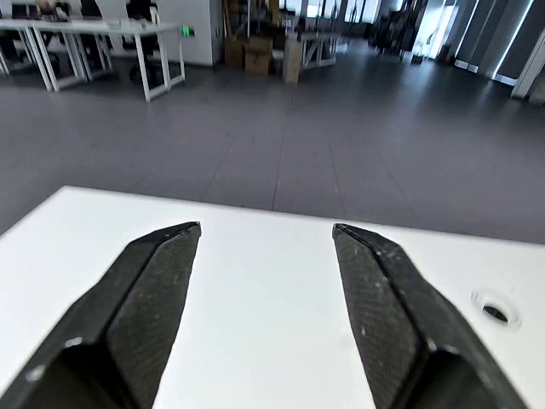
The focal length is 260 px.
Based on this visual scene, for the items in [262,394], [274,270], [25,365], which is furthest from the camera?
[274,270]

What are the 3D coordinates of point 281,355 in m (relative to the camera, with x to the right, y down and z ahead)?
(0.009, 0.142, 0.266)

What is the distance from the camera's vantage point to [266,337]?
0.280 meters

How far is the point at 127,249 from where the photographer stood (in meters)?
0.070

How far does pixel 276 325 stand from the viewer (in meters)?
0.292

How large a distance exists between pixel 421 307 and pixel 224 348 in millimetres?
255

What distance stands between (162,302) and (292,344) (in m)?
0.241

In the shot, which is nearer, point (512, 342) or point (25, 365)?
point (25, 365)

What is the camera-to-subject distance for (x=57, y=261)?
0.338 m

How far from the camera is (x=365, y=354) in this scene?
0.072 m

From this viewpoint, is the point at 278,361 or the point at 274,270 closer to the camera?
the point at 278,361

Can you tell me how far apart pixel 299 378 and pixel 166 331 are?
0.740 feet

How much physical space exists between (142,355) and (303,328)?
0.846 ft

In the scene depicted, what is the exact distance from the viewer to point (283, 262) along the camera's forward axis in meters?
0.366

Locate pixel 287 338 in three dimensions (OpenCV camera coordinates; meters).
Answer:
(0.016, 0.132, 0.281)

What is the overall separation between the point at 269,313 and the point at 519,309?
0.327 m

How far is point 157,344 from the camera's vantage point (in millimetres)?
66

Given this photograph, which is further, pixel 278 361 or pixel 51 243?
pixel 51 243

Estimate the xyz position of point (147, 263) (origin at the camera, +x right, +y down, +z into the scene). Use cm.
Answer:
(-3.1, 1.1, 6.5)

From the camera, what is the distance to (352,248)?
8.2 centimetres

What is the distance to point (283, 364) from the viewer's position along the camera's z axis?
10.26 inches

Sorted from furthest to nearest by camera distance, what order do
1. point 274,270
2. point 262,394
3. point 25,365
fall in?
1. point 274,270
2. point 262,394
3. point 25,365

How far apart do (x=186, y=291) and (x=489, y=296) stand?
16.55 inches
